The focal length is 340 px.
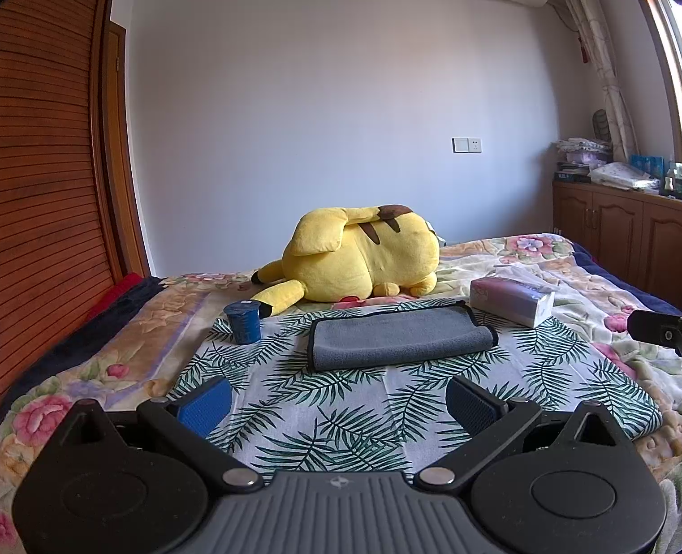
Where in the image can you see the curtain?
(602, 68)

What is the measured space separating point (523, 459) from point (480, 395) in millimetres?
47

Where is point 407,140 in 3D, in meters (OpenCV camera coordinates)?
(0.348, -0.729, 1.653)

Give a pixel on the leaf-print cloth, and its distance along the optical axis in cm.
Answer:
(338,422), 36.0 cm

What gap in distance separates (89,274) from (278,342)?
0.575m

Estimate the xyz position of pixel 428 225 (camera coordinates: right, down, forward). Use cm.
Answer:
(21.4, -12.9, 79.8)

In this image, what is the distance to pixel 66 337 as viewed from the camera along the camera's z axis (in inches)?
20.61

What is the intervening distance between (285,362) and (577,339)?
0.494m

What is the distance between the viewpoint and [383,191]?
1732 mm

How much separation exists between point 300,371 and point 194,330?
1.059ft

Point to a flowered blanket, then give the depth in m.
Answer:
(577, 291), 0.676 m

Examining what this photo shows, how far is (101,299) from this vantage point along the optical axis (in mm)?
734

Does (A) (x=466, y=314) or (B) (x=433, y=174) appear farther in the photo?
(B) (x=433, y=174)

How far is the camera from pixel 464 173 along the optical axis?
1697mm

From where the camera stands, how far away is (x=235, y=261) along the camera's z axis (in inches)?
72.33

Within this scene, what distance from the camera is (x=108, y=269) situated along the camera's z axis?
78.7 cm

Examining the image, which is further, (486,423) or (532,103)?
(532,103)

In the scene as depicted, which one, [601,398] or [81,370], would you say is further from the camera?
[81,370]

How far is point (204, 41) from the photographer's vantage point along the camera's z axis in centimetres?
144.3

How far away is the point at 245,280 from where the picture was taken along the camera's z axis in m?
0.992
